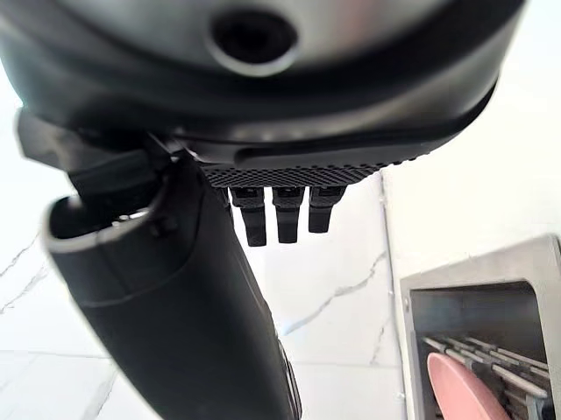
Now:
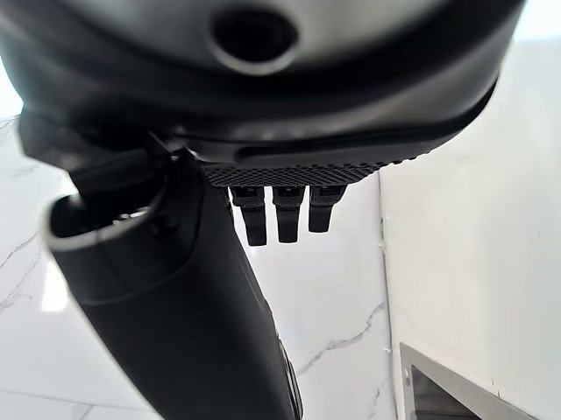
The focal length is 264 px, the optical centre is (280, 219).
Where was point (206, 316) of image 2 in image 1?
on the gripper
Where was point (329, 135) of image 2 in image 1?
on the gripper
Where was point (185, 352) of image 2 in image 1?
on the gripper
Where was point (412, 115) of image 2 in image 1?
on the gripper
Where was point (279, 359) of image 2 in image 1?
on the gripper
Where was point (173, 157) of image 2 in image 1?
on the gripper
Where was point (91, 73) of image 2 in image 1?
on the gripper
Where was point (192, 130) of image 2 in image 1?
on the gripper
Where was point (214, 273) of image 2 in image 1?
on the gripper
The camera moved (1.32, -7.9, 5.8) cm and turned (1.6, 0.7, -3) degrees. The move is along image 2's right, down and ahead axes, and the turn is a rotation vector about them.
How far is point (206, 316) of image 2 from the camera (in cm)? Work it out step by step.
Same point in image 1: it moves with the camera, so can't triangulate
Depth by eye ≈ 6.2 cm
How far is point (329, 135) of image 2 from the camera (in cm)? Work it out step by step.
Same point in image 1: it moves with the camera, so can't triangulate
Depth by eye ≈ 6.2 cm
